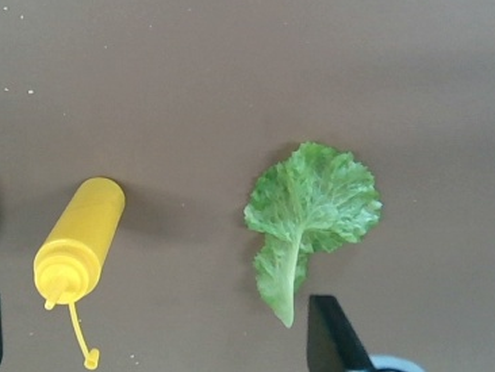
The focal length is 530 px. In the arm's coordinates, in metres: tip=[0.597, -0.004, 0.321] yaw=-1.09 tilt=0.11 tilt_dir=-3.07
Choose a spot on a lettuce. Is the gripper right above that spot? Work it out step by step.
Lettuce: at (310, 206)
Spot straight below the gripper: (194, 107)
Error right in the picture ~ 0.105 m
Error up in the picture ~ -0.090 m
Picture right, in the arm's axes = (cos(yaw), sin(yaw)) = (cos(-1.09), sin(-1.09)) = (0.462, -0.887)
Picture up, in the arm's axes = (-sin(yaw), cos(yaw)) = (0.887, 0.462)
Move = error right * picture right + error up * picture up = 0.105 * (0.462, -0.887) + (-0.090) * (0.887, 0.462) = (-0.031, -0.135) m
Goal = tip + move = (0.597, -0.004) + (-0.031, -0.135) = (0.566, -0.139) m
Length of the move = sqrt((-0.031)**2 + (-0.135)**2) = 0.139 m
Lined up (within 0.02 m)? 0.139 >= 0.02, so no
